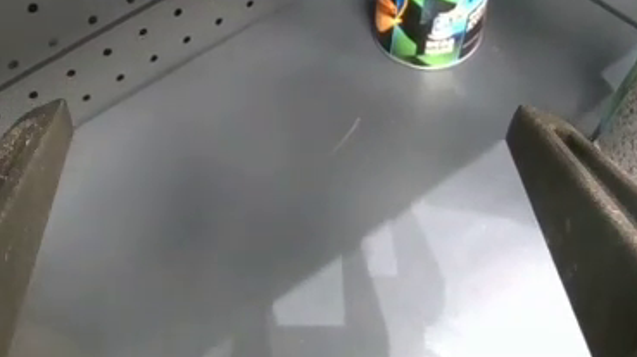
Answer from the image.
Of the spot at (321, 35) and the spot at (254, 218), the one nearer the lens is the spot at (254, 218).
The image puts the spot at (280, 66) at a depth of 361mm.
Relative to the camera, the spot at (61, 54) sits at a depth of 301mm.
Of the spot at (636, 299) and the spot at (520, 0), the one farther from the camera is the spot at (520, 0).
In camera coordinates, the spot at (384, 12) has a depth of 340mm.
